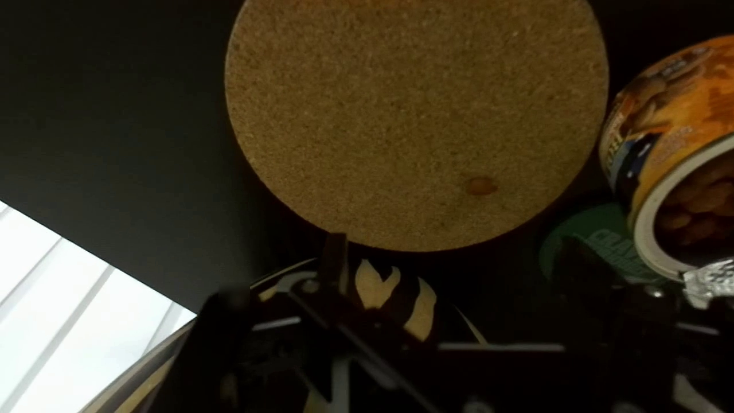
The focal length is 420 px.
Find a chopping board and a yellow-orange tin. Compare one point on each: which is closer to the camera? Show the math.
Chopping board: pixel (413, 109), depth ≈ 19.8 cm
Yellow-orange tin: pixel (676, 126), depth ≈ 15.0 cm
Compare the depths: 15.0 < 19.8
Closer to the camera: yellow-orange tin
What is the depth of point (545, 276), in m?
0.272
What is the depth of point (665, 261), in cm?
17.7
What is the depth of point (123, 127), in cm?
23.7
